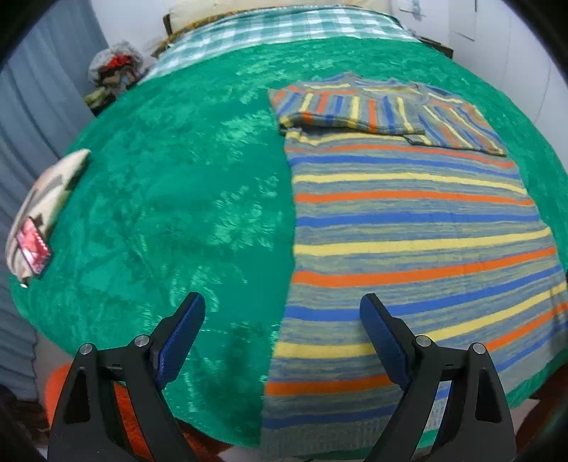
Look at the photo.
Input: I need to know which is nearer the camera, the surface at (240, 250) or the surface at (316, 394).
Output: The surface at (316, 394)
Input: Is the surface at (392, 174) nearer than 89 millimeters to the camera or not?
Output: Nope
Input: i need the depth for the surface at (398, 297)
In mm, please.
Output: 146 millimeters
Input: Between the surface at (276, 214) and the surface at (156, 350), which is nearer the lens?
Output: The surface at (156, 350)
